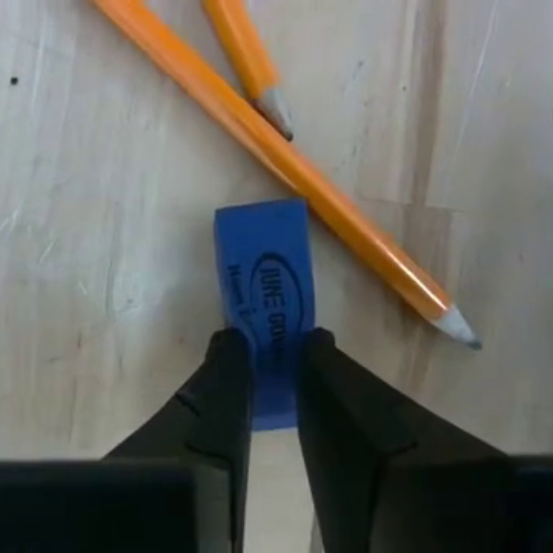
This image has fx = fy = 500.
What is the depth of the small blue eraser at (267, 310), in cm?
10.8
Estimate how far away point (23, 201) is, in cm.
11.9
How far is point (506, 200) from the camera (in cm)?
12.1
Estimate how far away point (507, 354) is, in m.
0.12
